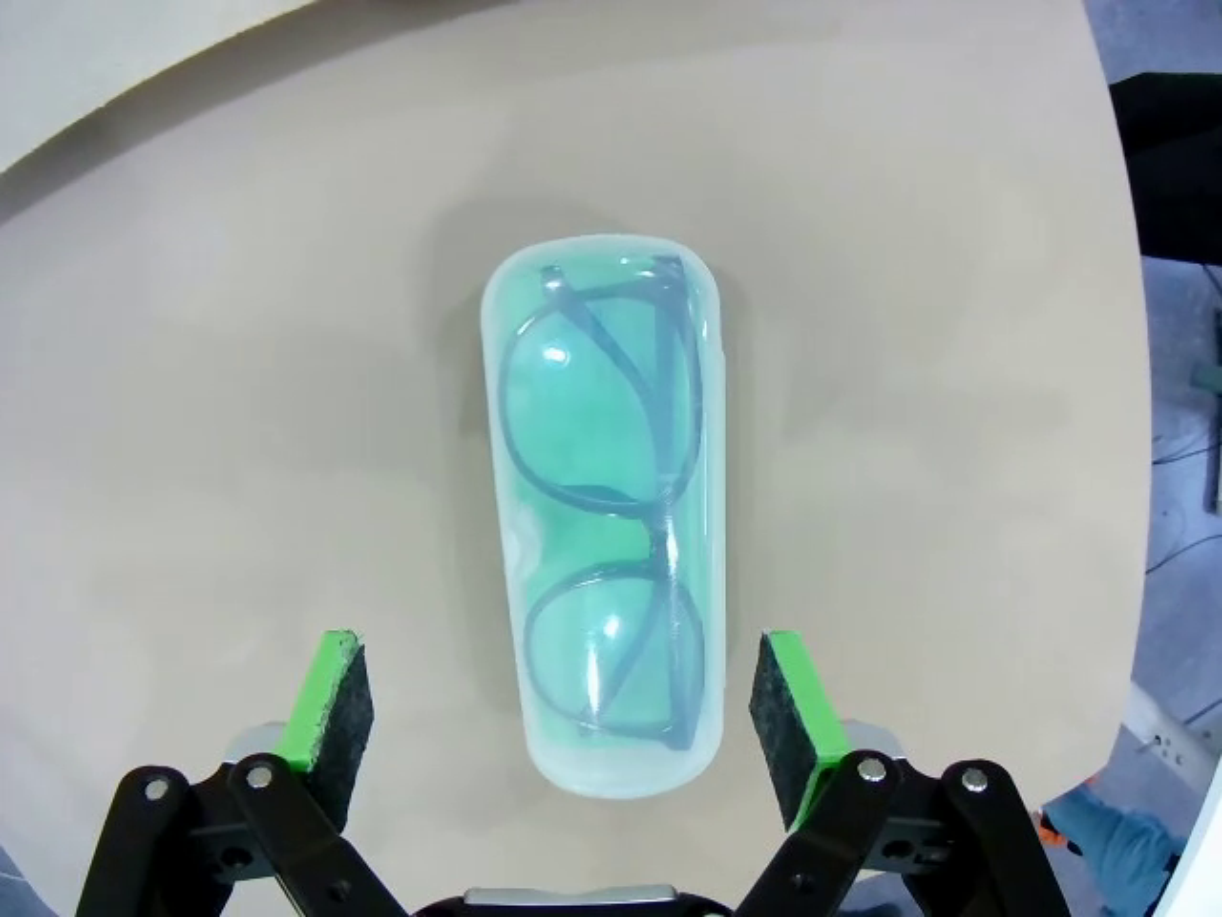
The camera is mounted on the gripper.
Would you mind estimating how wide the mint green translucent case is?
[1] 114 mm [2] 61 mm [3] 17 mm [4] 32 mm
[2] 61 mm
